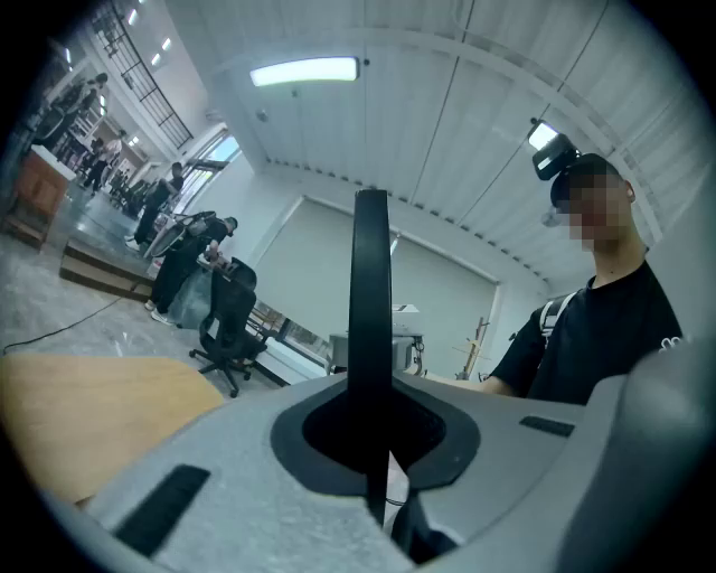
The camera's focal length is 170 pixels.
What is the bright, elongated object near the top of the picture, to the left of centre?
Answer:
It is a ceiling light.
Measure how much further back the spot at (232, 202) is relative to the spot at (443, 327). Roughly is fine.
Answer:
Around 0.3 m.
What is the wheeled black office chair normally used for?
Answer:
It is normally used for sitting, typically while working at a desk.
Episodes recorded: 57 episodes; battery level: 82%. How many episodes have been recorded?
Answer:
A total of 57 episodes have been recorded.
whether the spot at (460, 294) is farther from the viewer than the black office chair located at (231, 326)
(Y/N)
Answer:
Y.
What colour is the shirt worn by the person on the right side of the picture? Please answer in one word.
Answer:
Black
